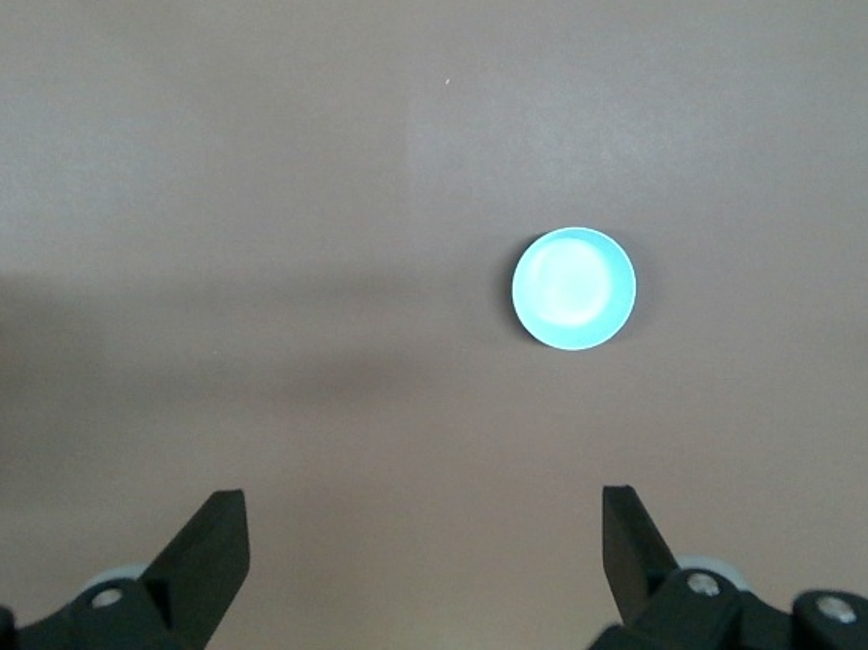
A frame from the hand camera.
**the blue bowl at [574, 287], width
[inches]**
4.9

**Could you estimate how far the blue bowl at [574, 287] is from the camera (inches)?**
24.6

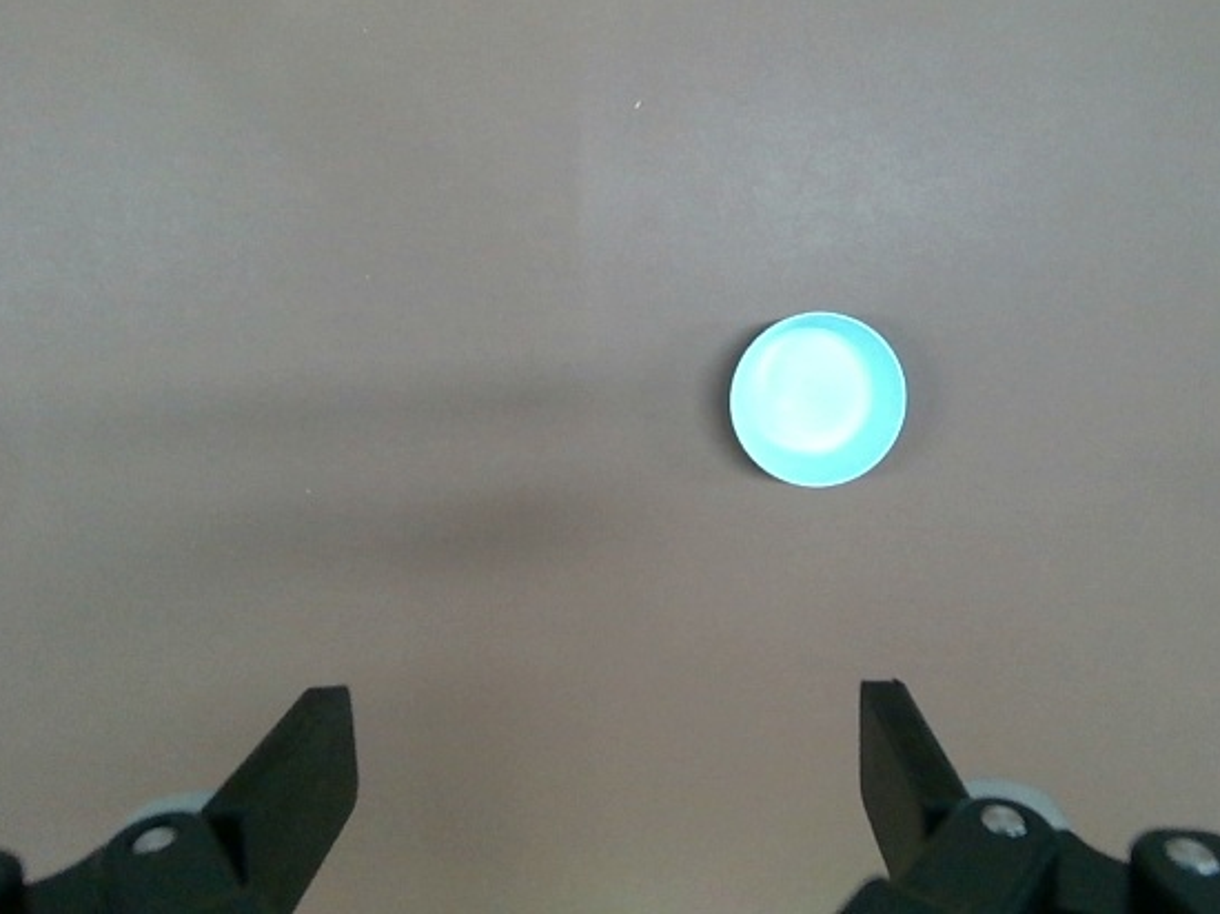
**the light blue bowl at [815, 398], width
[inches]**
4.9

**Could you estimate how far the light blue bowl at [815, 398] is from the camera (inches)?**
24.6

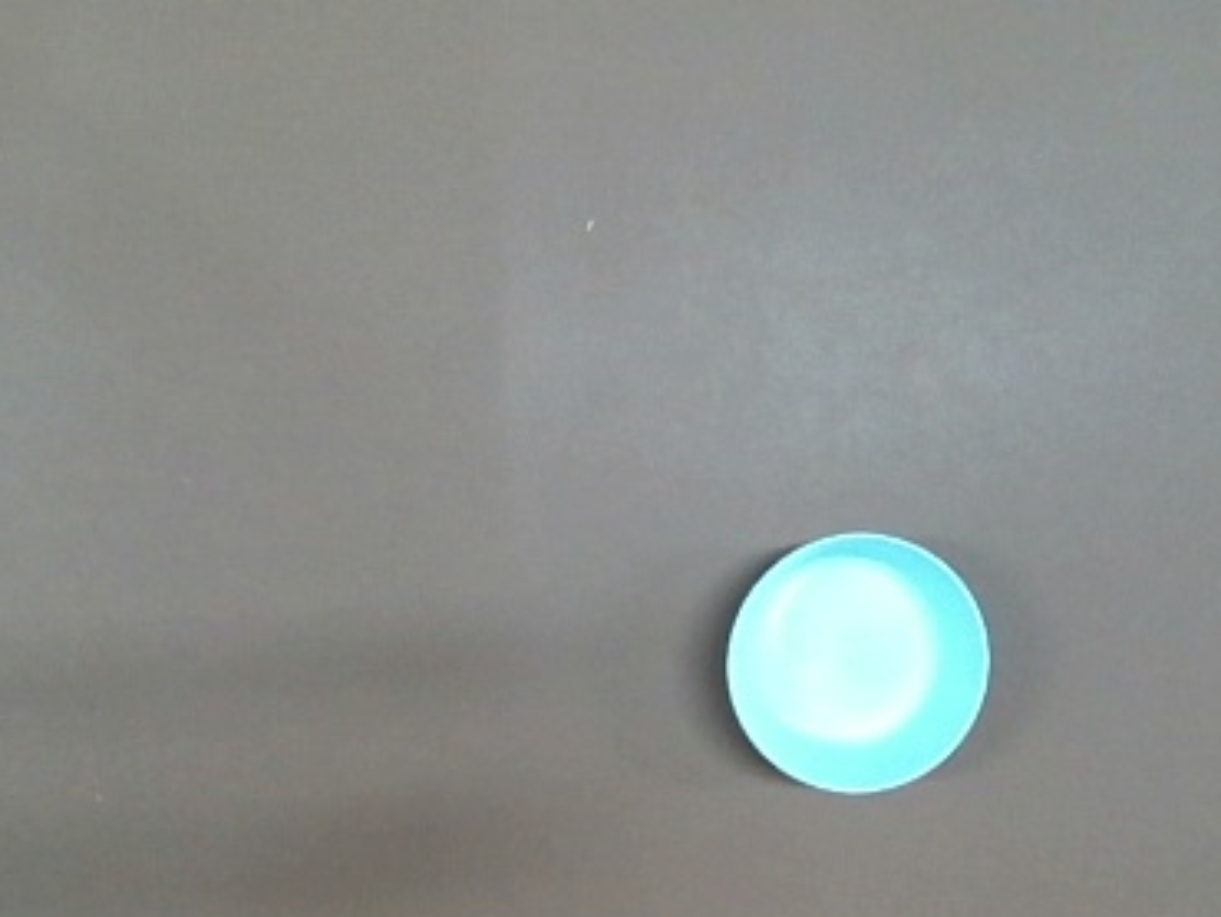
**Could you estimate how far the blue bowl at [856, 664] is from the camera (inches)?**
24.6

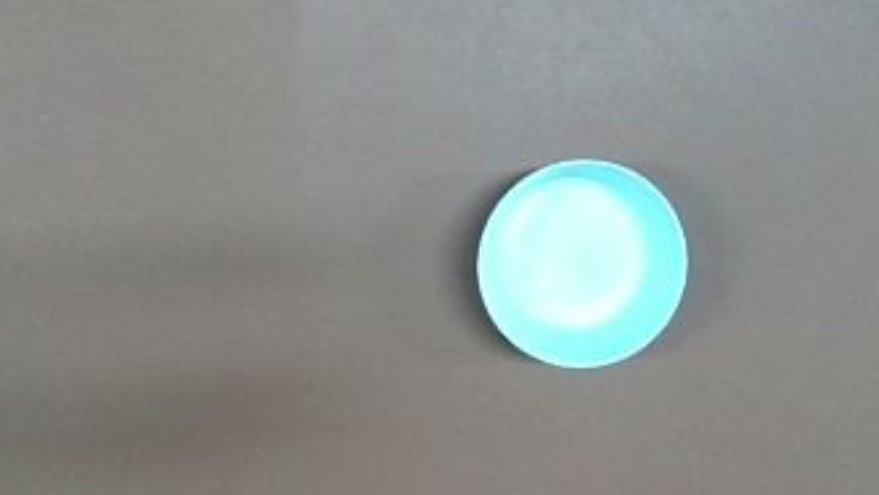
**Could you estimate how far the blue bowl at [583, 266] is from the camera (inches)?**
24.6

